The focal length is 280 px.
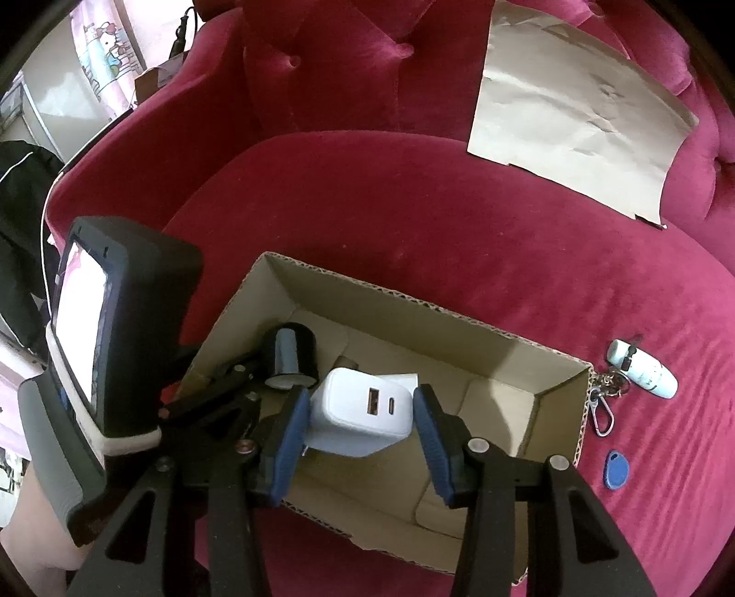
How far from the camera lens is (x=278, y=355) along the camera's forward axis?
0.561ft

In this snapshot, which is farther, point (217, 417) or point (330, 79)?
point (330, 79)

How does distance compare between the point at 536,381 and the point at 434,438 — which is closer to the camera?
the point at 434,438

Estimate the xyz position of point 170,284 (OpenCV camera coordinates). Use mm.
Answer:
(-53, -9, 65)

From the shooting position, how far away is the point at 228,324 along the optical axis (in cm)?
16.4

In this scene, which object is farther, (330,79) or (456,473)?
(330,79)

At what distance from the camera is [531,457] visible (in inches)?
5.44

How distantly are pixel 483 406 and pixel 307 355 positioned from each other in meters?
0.122

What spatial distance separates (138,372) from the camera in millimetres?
63

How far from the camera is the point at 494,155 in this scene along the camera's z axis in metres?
0.280

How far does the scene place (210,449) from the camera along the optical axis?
0.097 m

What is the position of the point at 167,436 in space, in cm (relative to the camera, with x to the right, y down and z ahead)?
(-8.2, 5.0, 9.0)

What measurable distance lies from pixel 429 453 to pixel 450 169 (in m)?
0.305

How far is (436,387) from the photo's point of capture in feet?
0.600

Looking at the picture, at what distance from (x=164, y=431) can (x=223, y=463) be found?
5.1 cm

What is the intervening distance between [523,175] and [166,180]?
1.610 ft

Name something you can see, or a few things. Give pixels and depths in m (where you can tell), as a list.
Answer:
- blue tag [616, 475]
- crimson velvet sofa [414, 221]: 0.254 m
- open cardboard box [414, 317]: 0.155 m
- white key fob [643, 368]
- white dual-port wall charger [362, 409]: 0.106 m

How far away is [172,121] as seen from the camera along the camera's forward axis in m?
0.275
